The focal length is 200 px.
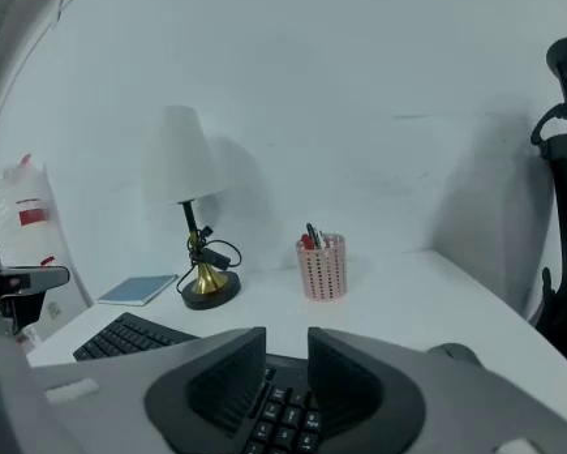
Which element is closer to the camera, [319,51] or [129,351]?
[129,351]

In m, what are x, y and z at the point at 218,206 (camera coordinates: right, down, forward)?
(-0.155, -0.048, 0.455)

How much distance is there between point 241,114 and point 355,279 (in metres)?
0.424

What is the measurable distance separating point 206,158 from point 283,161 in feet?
0.524

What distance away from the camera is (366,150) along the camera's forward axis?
15.08 inches

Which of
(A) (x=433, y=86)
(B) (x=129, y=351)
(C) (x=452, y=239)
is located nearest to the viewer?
(B) (x=129, y=351)

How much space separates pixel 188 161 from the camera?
1.015 ft

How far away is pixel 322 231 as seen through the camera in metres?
0.436

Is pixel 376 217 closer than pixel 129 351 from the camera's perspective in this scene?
No

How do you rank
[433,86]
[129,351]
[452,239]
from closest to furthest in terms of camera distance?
[129,351], [433,86], [452,239]

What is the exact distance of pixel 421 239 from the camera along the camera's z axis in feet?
1.340

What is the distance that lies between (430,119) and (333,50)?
263mm

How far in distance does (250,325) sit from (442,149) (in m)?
0.533

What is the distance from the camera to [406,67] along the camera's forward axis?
326 millimetres

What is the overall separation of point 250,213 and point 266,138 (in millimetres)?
169

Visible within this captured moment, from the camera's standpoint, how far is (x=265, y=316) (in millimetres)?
312

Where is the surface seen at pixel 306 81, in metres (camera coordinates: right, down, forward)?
(0.049, -0.311, 0.366)

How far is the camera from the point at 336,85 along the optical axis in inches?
14.16

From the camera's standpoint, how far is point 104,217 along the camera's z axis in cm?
51.4

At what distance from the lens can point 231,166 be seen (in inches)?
16.86

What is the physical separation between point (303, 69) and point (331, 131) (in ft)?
0.499

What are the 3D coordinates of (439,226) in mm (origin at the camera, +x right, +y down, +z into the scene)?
(371, -3, 395)
